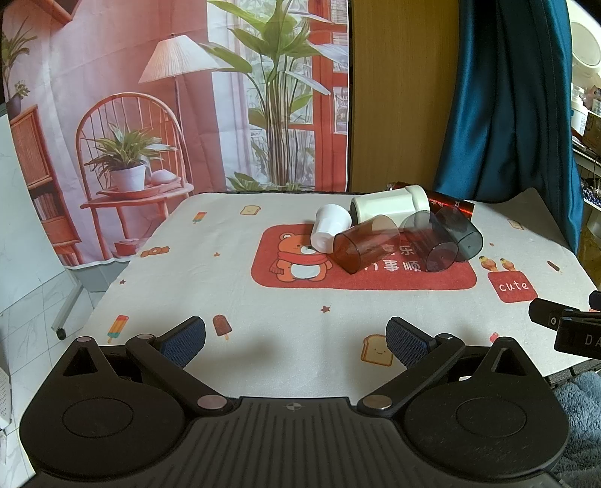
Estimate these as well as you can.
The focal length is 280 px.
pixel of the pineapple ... Not in view.
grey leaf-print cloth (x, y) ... Grey leaf-print cloth not visible.
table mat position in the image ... 233,300
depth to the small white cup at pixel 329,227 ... 43.7 cm.
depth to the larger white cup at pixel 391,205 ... 45.7 cm.
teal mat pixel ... Not in frame.
